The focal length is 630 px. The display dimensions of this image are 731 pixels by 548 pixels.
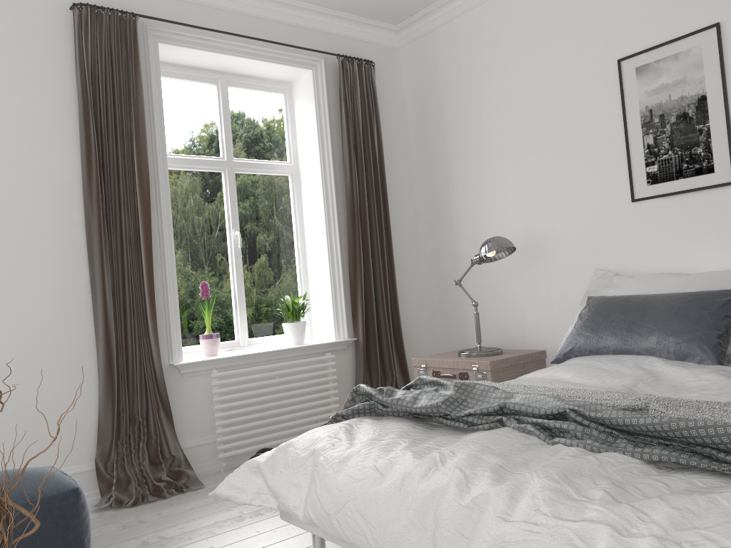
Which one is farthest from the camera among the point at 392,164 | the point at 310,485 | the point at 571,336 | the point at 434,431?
the point at 392,164

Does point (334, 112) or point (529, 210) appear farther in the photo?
point (334, 112)

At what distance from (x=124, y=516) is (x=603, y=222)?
3031 mm

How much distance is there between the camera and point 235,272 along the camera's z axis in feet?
14.3

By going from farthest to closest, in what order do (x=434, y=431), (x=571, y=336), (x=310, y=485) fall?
(x=571, y=336) > (x=434, y=431) > (x=310, y=485)

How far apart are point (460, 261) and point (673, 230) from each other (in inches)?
61.6

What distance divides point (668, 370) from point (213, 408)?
2.46 meters

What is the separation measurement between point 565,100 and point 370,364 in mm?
2162

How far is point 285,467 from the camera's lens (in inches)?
84.2

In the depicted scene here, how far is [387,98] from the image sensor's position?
4.90 metres

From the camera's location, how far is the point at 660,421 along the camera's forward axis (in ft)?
5.14

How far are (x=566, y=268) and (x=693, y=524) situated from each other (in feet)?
9.31

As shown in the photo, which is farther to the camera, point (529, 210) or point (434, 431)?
point (529, 210)

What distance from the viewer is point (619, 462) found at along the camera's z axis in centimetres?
154

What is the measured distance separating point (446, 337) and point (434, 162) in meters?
1.32

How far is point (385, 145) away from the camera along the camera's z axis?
15.9 feet

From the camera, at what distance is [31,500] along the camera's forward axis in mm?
2247

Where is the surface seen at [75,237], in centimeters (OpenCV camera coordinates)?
(-157, -20, 343)

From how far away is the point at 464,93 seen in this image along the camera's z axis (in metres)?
4.50

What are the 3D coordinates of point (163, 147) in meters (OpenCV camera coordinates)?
(-1.21, -0.76, 3.79)

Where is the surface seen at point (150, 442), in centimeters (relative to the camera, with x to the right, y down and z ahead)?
(-119, 93, 349)

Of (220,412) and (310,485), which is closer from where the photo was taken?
(310,485)

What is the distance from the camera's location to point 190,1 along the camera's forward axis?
3.94m
